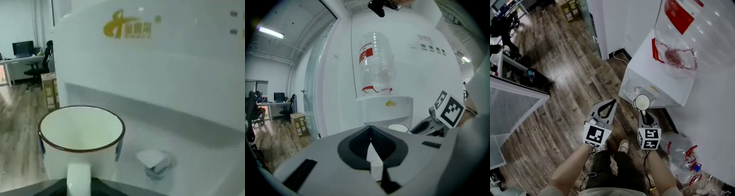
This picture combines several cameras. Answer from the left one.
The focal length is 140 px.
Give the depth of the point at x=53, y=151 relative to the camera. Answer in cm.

approx. 9.0 cm

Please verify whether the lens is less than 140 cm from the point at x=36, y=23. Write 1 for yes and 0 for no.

0

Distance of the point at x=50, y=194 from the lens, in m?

approx. 0.064 m

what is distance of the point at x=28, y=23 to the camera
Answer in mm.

approx. 3116 mm

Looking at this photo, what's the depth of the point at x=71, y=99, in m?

approx. 0.232 m

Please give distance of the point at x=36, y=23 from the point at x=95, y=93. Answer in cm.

approx. 441.1 cm

